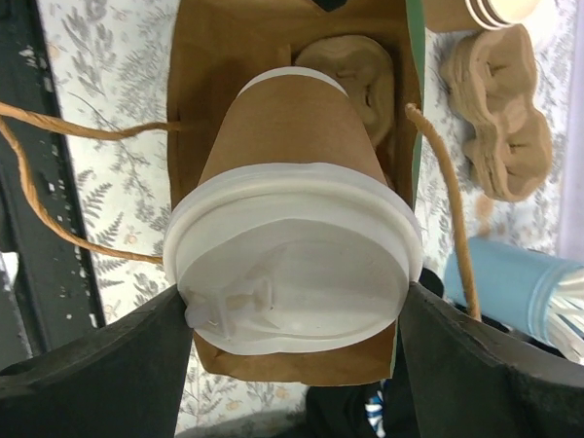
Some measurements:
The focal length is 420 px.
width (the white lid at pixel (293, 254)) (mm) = 85
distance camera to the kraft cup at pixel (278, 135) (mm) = 149
